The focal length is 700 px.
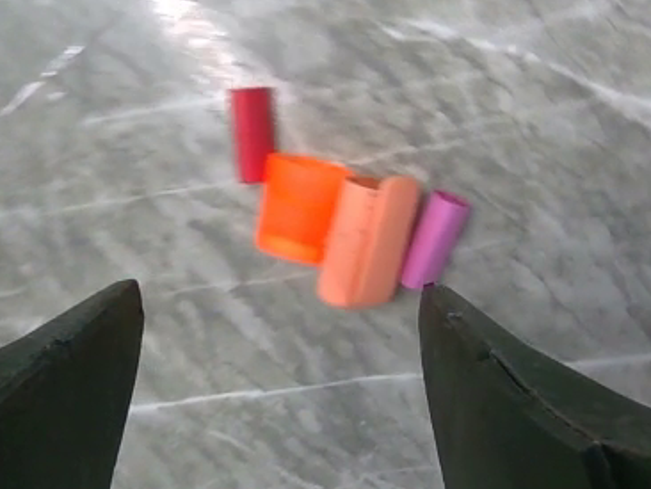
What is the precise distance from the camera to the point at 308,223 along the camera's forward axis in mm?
217

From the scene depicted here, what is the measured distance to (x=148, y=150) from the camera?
9.38 inches

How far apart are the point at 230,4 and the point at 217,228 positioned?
2.92 inches

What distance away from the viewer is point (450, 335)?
0.119 meters

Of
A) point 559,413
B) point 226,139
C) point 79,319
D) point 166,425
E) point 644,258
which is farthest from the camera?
point 166,425

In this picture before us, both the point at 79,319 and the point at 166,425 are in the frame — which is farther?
the point at 166,425

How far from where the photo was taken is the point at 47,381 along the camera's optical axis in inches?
3.86

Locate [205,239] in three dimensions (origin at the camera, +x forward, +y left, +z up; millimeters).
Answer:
(241, 42, 2)

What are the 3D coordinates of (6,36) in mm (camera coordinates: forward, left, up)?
(240, 113, 74)

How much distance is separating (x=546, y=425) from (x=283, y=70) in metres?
0.167

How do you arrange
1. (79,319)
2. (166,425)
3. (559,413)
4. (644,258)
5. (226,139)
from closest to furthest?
(559,413) → (79,319) → (644,258) → (226,139) → (166,425)

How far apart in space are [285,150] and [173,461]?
127 millimetres

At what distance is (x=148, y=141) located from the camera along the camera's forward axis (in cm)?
23.7

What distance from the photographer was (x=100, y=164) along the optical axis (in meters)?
0.244

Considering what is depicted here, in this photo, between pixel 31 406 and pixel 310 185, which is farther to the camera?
pixel 310 185

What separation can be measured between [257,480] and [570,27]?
7.34 inches

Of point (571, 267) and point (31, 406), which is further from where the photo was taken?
point (571, 267)

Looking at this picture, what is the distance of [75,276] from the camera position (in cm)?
25.7

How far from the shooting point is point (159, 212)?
0.796 ft

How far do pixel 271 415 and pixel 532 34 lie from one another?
0.503 ft

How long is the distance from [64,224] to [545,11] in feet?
0.582

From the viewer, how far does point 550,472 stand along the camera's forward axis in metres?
0.073

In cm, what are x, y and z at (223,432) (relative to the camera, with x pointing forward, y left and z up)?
(25.8, 3.8, -6.9)
